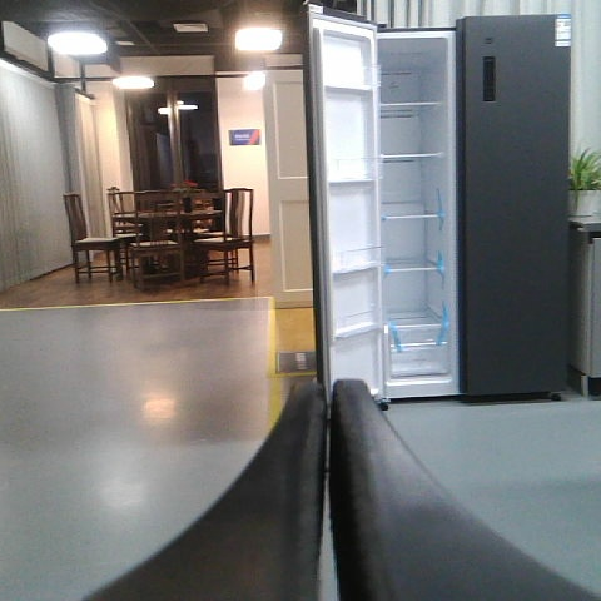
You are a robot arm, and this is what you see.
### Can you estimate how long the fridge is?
1.65 meters.

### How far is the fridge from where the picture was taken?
2.99 meters.

